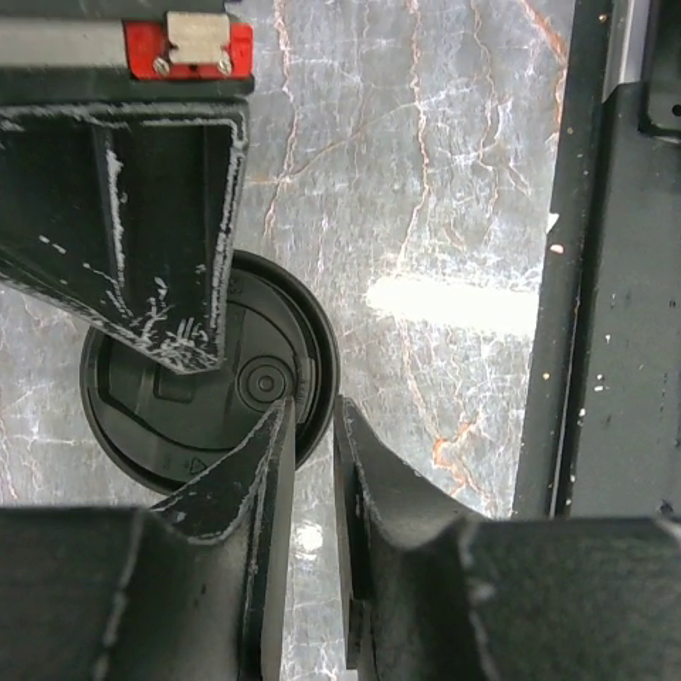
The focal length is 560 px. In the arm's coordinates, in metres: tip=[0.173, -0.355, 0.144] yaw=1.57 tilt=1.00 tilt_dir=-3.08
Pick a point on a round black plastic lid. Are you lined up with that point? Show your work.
Round black plastic lid: pixel (163, 424)
Going straight down, the gripper lands at: (322, 411)
Gap right in the picture: about -0.049 m
Gap up in the picture: about -0.005 m
Picture right, in the arm's axes = (cos(yaw), sin(yaw)) = (cos(1.57), sin(1.57)) = (0.001, 1.000)
Picture up, in the arm's axes = (-sin(yaw), cos(yaw)) = (-1.000, 0.001)
Move = gap right * picture right + gap up * picture up = -0.049 * (0.001, 1.000) + (-0.005) * (-1.000, 0.001) = (0.005, -0.049) m
Goal = tip + move = (0.173, -0.355) + (0.005, -0.049) = (0.178, -0.404) m
Length of the move = sqrt(0.005^2 + (-0.049)^2) = 0.049 m
Lined up (within 0.02 m)? 0.049 >= 0.02, so no
